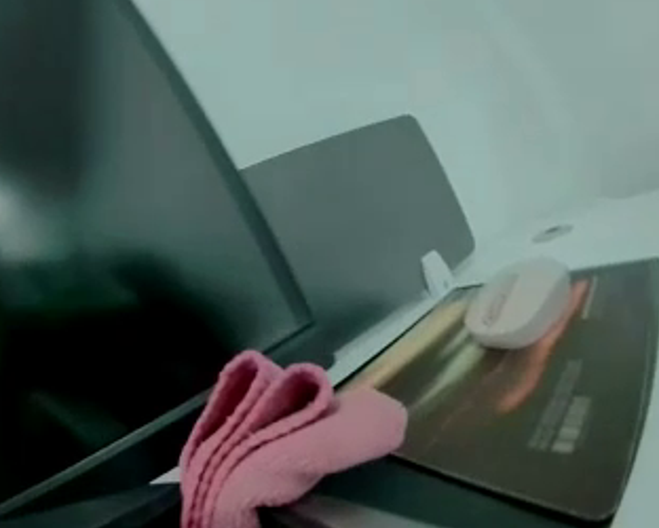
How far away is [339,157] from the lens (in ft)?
1.45

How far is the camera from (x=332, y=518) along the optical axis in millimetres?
69

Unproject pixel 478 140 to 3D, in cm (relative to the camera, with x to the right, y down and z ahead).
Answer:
(34.0, -27.7, 73.9)

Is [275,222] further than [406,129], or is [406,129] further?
[406,129]

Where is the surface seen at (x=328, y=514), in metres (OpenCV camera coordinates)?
(0.004, 0.064, 0.071)

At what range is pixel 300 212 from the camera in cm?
38.3

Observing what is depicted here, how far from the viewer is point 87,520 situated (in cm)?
4.5

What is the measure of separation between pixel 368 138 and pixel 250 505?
0.49 m

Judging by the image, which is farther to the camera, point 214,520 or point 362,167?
point 362,167

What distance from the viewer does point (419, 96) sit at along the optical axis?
0.68 m

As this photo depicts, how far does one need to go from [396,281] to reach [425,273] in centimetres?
6.0

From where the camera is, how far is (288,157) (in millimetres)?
398

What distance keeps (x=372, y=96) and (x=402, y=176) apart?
0.21 m

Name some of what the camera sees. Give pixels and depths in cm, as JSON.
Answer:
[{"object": "cloth", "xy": [237, 497], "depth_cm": 7.1}]

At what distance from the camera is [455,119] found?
0.72 metres

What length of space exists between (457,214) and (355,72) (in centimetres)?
31.4

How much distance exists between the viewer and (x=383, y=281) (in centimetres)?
42.5
